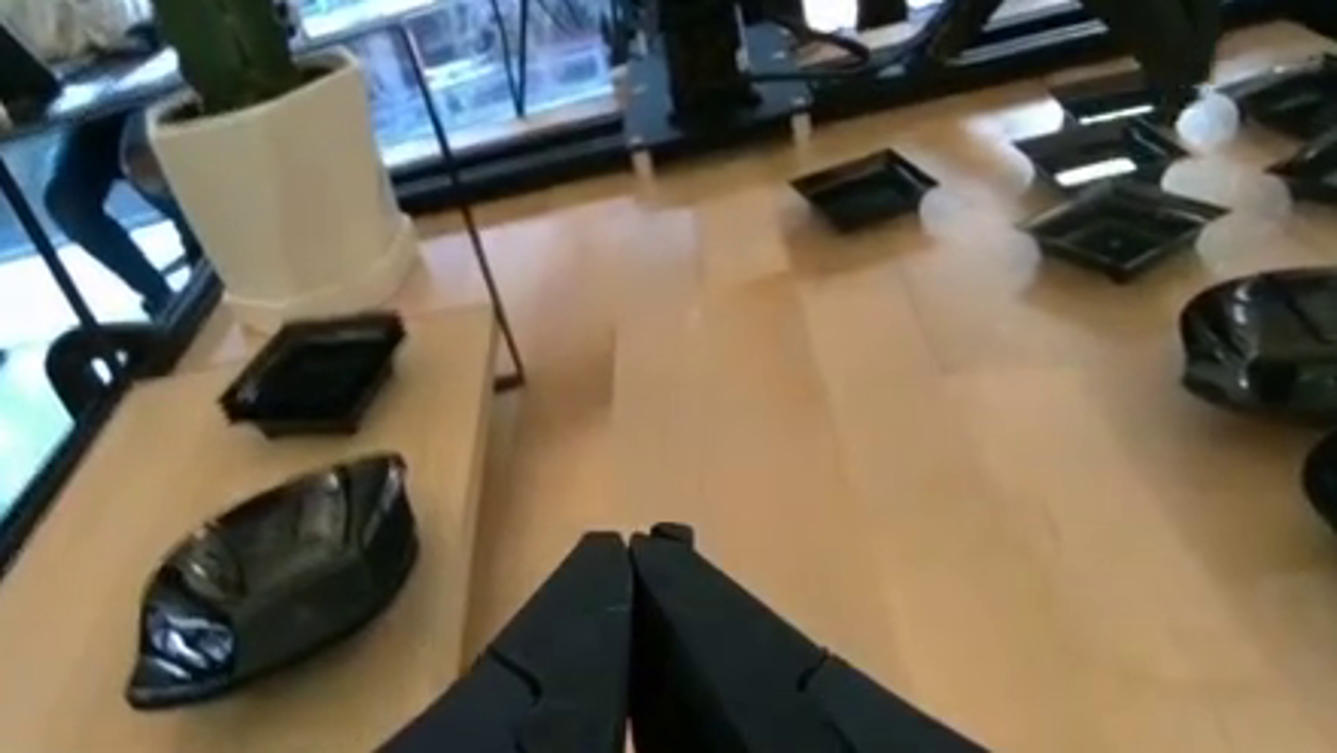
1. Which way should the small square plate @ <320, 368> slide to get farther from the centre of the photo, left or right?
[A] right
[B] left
[B]
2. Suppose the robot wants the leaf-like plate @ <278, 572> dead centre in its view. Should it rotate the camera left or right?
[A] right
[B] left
[B]
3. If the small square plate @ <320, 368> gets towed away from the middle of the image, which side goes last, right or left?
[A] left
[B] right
[B]
